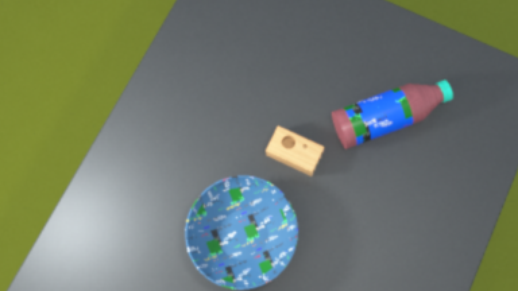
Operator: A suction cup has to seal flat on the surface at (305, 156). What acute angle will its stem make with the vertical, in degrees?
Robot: 1
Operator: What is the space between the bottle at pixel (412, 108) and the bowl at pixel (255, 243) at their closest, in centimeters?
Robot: 11.3
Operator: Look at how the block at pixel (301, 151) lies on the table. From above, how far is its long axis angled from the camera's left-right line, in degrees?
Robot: 26
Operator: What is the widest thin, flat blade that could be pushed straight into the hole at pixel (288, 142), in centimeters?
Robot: 2.0
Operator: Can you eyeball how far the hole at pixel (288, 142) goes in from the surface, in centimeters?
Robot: 1.8
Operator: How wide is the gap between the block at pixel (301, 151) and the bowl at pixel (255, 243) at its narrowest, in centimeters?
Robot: 4.5
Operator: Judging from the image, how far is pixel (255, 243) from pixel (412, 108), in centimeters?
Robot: 28.9
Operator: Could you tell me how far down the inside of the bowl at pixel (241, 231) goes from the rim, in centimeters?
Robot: 4.0
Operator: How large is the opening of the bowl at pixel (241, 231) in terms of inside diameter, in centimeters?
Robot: 14.7
